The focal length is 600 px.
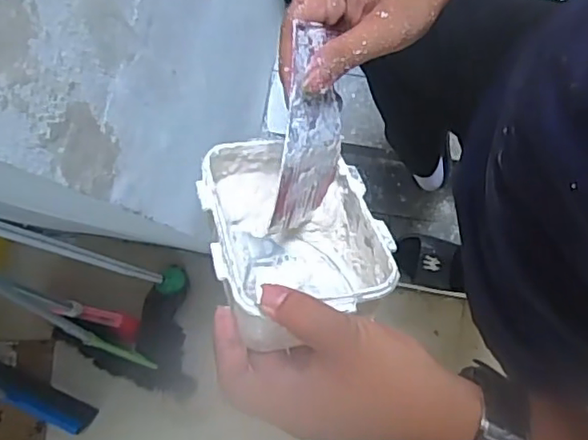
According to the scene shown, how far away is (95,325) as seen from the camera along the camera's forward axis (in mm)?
1525

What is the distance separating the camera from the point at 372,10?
339 mm

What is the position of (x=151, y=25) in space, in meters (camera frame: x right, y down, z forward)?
(-0.171, -0.239, 0.729)

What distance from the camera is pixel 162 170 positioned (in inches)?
31.93

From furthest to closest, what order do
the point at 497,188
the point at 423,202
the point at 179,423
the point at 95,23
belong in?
the point at 179,423 > the point at 423,202 > the point at 95,23 > the point at 497,188

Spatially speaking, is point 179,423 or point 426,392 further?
point 179,423

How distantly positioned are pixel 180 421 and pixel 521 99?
4.967 ft

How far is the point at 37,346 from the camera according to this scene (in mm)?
1677

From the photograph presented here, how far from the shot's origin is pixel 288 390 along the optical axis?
0.323 m

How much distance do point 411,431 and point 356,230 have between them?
12.7 centimetres

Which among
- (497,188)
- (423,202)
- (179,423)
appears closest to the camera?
(497,188)

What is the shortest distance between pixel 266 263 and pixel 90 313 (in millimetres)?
1234

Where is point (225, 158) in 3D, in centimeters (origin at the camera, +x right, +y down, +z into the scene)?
(-4.5, -4.2, 40.4)

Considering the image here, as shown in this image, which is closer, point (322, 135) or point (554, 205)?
point (554, 205)

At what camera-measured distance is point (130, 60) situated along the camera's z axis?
68.2cm

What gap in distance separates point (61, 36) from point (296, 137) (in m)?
0.318

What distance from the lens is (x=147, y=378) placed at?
5.097ft

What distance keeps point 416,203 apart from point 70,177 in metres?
0.919

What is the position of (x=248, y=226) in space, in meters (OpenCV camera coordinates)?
(-0.029, 0.004, 0.412)

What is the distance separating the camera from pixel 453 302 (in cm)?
152.8

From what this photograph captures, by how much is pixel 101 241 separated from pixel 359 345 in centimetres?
124.5

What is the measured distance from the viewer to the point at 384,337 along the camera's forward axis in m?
0.315

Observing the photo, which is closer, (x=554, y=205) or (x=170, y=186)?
(x=554, y=205)
